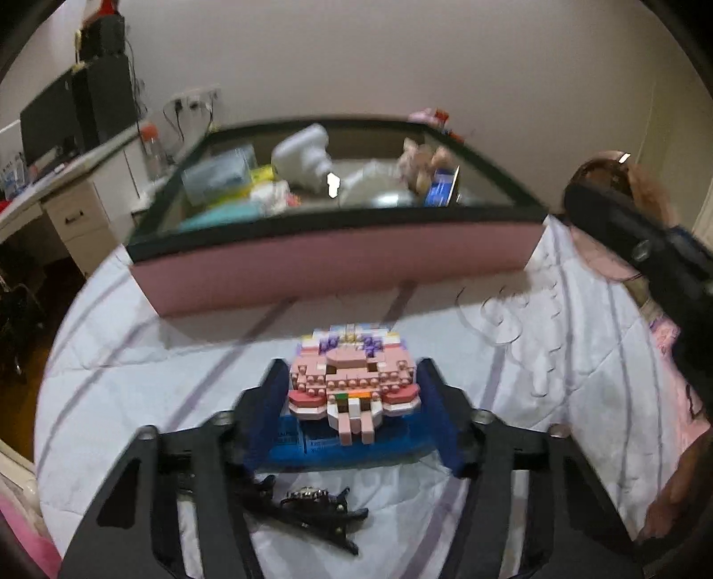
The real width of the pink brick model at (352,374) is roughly five centimetres.
